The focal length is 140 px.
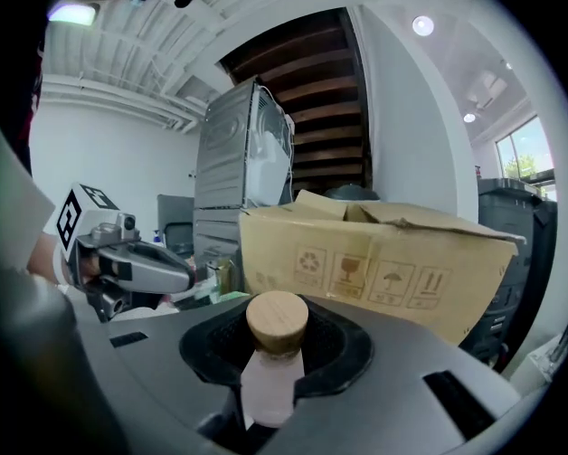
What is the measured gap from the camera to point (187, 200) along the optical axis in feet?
5.904

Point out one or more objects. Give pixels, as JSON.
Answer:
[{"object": "bottle", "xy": [269, 379]}]

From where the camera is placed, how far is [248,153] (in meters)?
0.629

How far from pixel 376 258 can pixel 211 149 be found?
97.2 cm

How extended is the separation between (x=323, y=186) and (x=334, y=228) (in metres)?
2.164

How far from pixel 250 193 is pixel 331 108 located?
4.610 ft

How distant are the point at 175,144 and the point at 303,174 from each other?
7.081 feet

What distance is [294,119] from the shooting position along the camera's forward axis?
1.346 m

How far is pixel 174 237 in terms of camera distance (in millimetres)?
1636

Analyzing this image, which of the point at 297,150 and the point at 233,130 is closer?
the point at 233,130

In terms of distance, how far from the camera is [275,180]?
0.770m

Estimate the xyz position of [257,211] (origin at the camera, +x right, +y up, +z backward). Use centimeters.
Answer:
(-7.0, 4.3, -35.3)

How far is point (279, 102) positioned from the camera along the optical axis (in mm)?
809

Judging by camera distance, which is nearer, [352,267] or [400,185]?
[352,267]

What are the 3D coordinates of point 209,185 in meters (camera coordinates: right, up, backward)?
(-0.453, 0.251, -0.750)

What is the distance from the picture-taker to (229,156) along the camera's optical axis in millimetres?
661

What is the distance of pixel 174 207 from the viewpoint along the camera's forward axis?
1.622m

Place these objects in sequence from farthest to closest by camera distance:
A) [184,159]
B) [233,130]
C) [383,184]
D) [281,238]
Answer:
[184,159] → [383,184] → [233,130] → [281,238]
